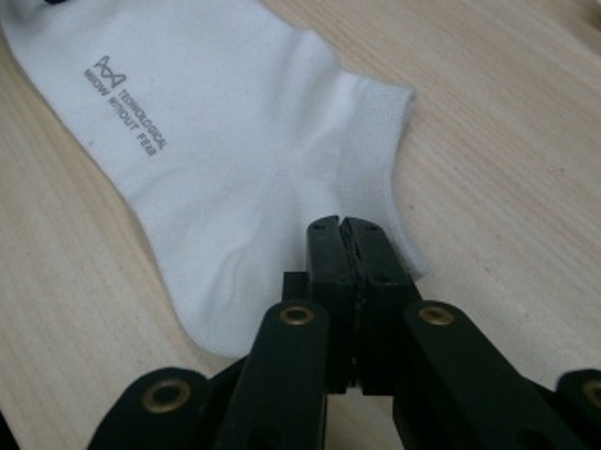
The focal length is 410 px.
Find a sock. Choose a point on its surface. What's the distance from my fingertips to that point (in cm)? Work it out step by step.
Where the fingertips would meet: at (337, 248), depth ≈ 11.2 cm
Sock: at (218, 141), depth ≈ 13.1 cm
Ahead = object depth − fingertip depth = 13.1 − 11.2 = 1.9 cm
Right of the fingertips ≈ -3.7 cm
Down from the fingertips ≈ -3.3 cm
Total distance = √(ahead² + right² + down²) = √(1.9² + (-3.7)² + (-3.3)²) = 5.3 cm
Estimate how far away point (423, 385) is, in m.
0.061
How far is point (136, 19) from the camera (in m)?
0.151
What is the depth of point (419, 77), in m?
0.137
